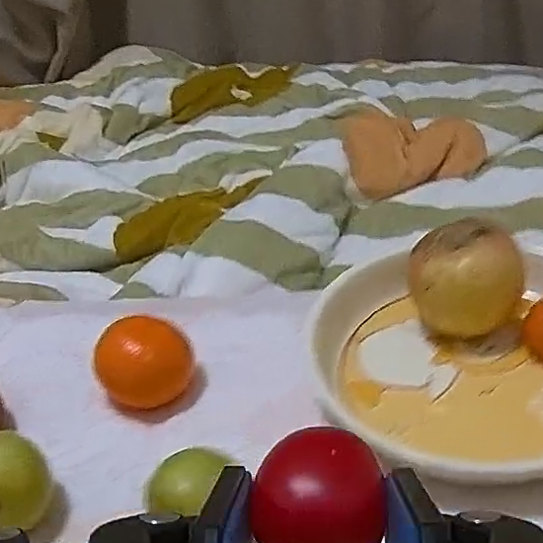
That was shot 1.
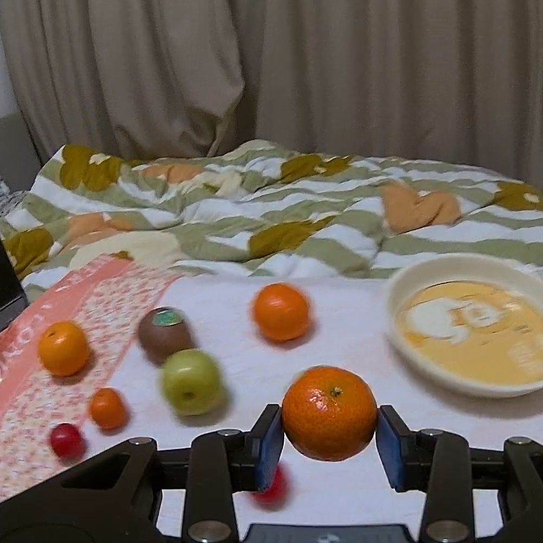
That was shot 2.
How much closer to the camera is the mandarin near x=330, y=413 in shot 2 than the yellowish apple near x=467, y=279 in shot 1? 10.9 in.
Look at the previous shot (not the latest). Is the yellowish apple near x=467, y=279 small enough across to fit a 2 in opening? No.
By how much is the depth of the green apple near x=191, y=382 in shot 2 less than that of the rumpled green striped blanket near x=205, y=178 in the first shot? 28.7 in.
